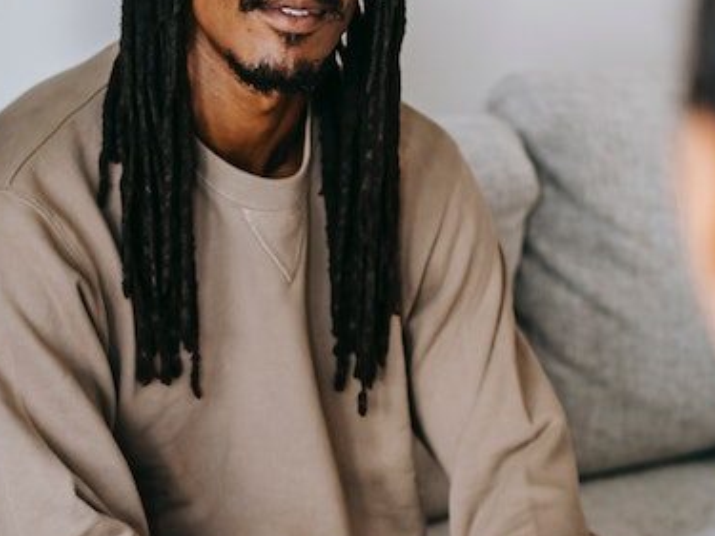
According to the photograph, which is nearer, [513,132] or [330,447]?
[330,447]

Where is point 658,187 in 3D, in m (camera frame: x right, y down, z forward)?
(0.39, -0.10, 2.82)

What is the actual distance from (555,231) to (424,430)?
62 cm

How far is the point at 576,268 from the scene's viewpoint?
2743 millimetres

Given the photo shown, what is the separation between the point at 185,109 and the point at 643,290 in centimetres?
95

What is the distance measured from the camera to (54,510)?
183cm

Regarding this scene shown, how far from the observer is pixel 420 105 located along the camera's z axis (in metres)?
3.08

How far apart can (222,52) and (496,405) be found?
0.44m

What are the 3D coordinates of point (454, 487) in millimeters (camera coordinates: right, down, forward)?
(93, 211, 2123)

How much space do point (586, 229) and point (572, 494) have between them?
0.68m

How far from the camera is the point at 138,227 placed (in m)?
1.96

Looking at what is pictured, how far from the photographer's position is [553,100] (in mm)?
2790

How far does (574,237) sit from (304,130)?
2.32 feet

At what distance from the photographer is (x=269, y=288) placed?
203 centimetres

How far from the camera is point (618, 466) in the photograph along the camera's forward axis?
281 centimetres

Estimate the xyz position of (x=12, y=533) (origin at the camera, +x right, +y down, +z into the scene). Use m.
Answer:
(-0.29, 0.23, 1.85)

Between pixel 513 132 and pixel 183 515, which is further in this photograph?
pixel 513 132

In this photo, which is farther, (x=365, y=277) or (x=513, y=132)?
(x=513, y=132)

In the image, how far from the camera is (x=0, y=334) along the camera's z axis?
6.07ft

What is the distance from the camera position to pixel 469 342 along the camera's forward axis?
85.1 inches

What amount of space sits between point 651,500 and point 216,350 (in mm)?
880
